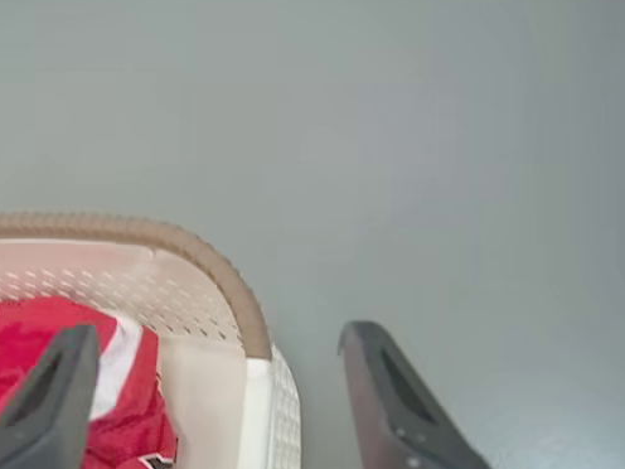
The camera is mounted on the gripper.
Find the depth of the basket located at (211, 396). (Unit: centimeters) Roughly 34.4 centimeters.
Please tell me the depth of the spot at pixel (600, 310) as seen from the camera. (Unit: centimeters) It's roughly 34.3 centimeters from the lens.
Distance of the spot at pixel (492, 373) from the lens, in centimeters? 34.1 centimeters from the camera.
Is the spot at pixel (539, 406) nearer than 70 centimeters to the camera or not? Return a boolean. True
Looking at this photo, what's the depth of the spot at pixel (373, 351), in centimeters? About 10.1 centimeters.
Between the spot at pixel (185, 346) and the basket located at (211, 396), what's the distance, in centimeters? Straight line: 3.3 centimeters.
